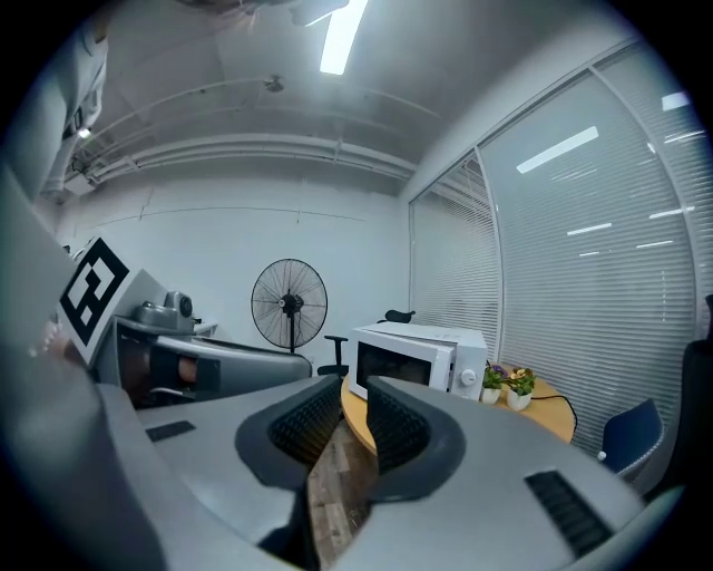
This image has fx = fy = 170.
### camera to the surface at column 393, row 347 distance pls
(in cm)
Around 46.0 cm.

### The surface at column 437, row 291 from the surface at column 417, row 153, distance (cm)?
Looks like 177.0 cm.

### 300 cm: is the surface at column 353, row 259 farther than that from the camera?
no

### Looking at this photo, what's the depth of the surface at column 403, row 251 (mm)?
The camera is 2023 mm from the surface at column 403, row 251.

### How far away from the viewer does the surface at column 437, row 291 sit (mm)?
Close to 1484 mm.

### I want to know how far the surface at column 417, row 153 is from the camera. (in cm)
171.0 cm, roughly.

